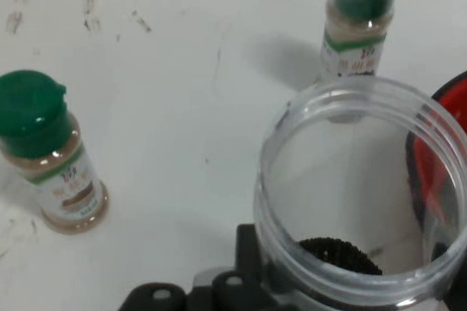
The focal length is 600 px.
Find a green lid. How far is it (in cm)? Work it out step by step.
Pixel: (24, 110)
Endpoints: (17, 71), (32, 157)
Apparent span = √((32 − 17)² + (157 − 71)²) = 87 px
Actual span ≈ 4.0 cm
Depth = focal length × actual span / apparent span = 600 × 4.0 / 87 = 27.6 cm
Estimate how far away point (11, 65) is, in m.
0.419
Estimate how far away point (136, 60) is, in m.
0.420
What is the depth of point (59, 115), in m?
0.277
